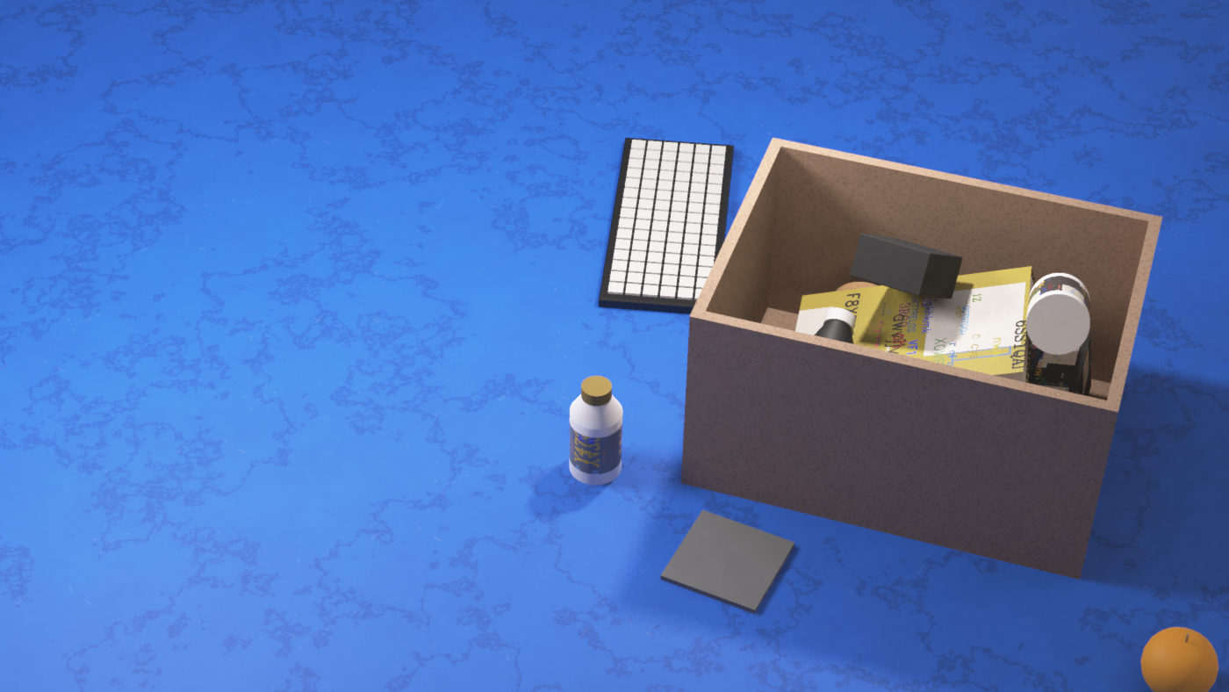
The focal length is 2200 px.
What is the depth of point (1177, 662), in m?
1.964
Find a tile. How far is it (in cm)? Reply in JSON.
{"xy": [728, 561], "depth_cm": 211.6}
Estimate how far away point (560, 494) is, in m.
2.188
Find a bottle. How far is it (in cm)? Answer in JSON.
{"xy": [1058, 313], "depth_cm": 206.5}
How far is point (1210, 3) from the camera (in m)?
2.887
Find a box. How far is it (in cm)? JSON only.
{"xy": [906, 266], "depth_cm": 213.3}
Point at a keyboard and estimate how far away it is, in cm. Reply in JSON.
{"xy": [665, 224], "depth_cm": 248.9}
